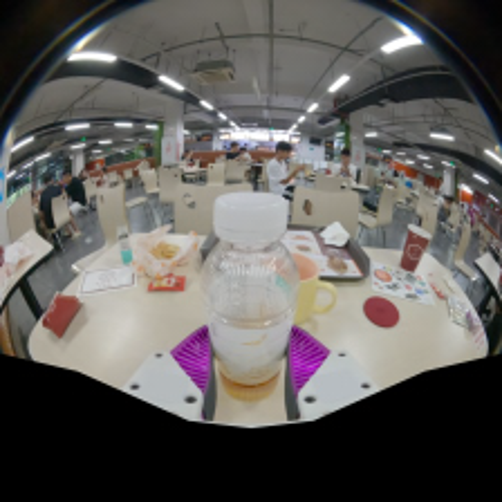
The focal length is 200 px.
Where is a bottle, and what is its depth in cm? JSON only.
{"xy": [249, 279], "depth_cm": 8.7}
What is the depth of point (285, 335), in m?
0.10
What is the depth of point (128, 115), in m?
4.98
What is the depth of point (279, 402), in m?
0.18
